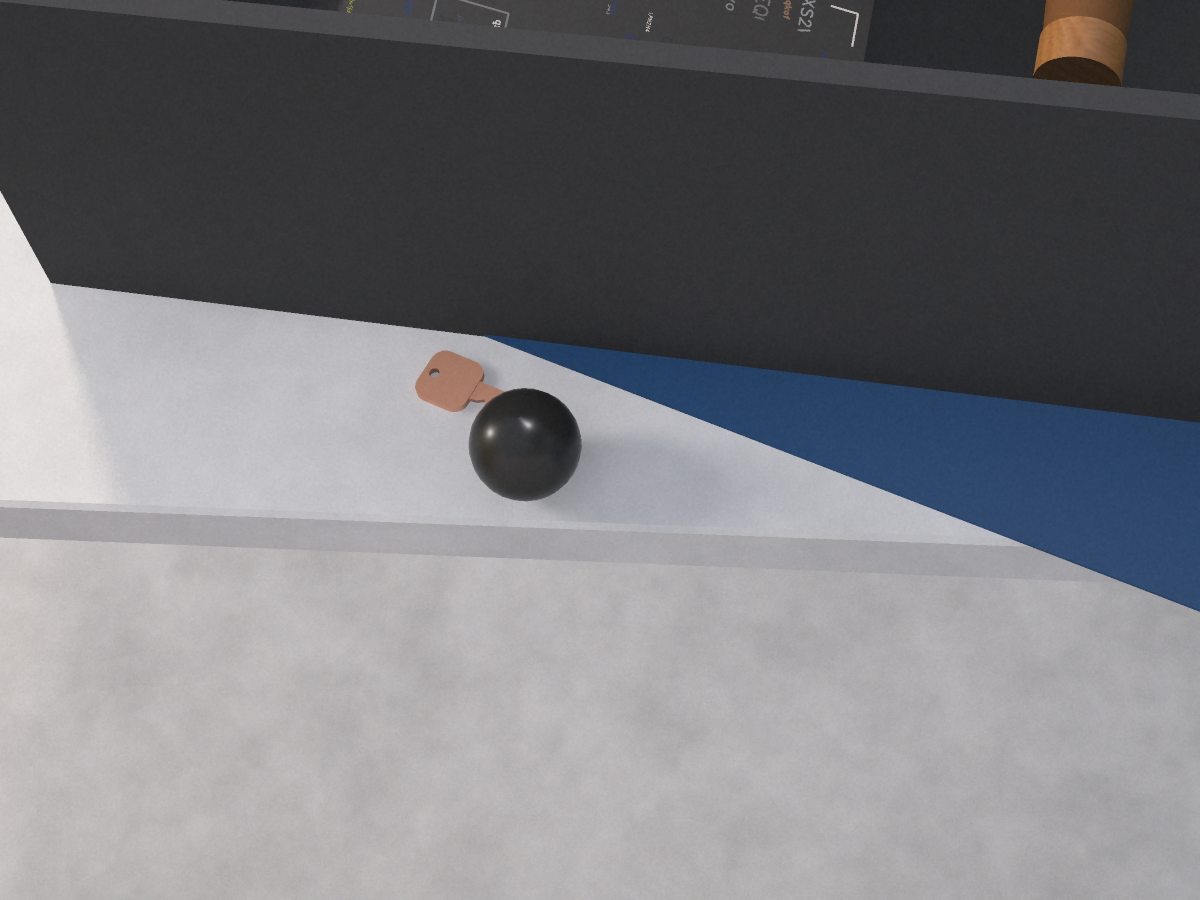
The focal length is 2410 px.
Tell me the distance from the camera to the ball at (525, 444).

around 83 cm

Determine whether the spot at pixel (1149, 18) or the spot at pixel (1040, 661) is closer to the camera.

the spot at pixel (1149, 18)

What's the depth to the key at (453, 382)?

around 89 cm

